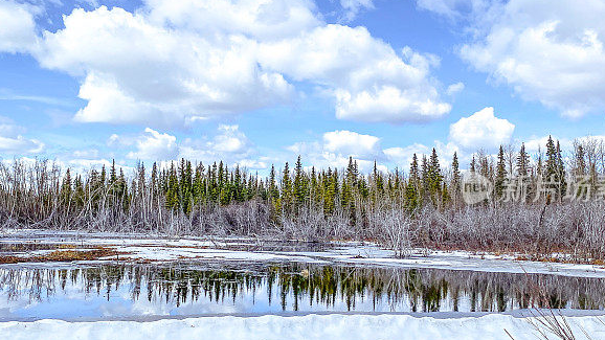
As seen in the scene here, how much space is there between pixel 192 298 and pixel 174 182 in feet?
203

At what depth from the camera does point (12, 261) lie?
58.7 feet

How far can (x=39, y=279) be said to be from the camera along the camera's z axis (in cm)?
1409

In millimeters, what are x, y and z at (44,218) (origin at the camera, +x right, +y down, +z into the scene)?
(-28937, 5406, 53723)

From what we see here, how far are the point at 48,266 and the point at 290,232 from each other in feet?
73.2

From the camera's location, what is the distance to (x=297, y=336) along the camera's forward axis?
286 inches

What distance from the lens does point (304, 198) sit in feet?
209

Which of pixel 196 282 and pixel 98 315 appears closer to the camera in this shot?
pixel 98 315

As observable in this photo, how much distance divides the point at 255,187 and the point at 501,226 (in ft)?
164

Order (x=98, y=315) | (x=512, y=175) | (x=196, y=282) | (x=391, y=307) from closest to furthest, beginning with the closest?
(x=98, y=315)
(x=391, y=307)
(x=196, y=282)
(x=512, y=175)

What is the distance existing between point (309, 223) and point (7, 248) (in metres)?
20.2

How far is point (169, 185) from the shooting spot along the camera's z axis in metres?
72.0

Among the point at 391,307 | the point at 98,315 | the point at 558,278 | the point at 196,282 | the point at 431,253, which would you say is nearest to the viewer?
the point at 98,315

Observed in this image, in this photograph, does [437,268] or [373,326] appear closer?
[373,326]

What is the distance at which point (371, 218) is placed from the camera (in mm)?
43463

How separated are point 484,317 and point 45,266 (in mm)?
14781

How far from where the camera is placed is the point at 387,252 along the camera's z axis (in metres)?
27.9

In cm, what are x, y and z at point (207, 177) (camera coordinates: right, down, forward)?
(-1447, 115, 7463)

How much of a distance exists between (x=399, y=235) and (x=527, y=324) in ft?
56.4

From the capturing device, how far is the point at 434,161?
2632 inches

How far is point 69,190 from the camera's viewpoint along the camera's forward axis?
65.2m

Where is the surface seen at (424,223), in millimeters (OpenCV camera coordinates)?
(8238, 3646, 33871)
